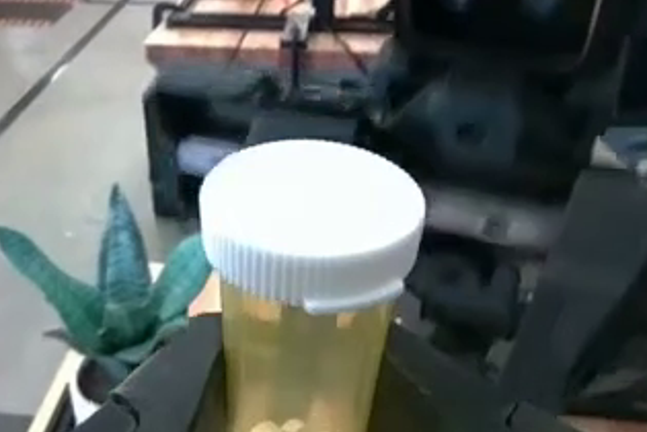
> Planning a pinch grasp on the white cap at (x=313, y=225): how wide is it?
0.03 metres
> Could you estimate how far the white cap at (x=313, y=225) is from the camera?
0.08 metres
